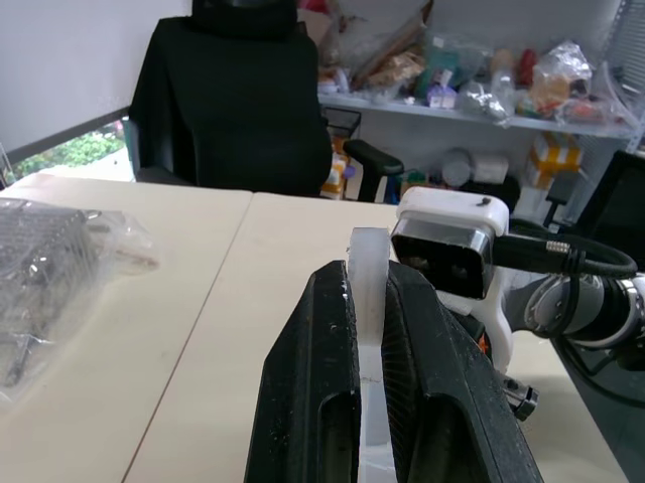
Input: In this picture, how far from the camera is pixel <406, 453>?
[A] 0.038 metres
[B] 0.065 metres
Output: B
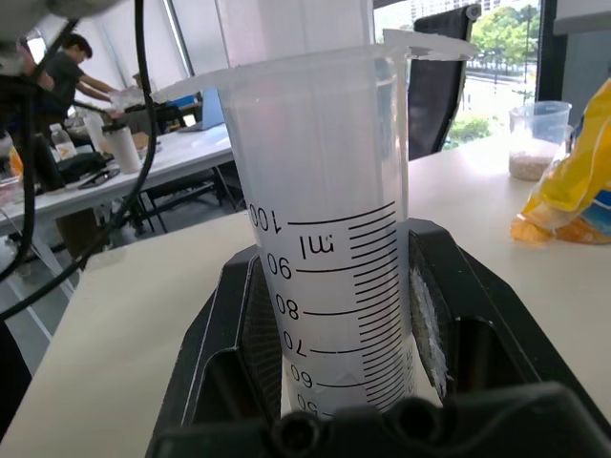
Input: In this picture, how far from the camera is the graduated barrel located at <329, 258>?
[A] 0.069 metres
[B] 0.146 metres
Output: A
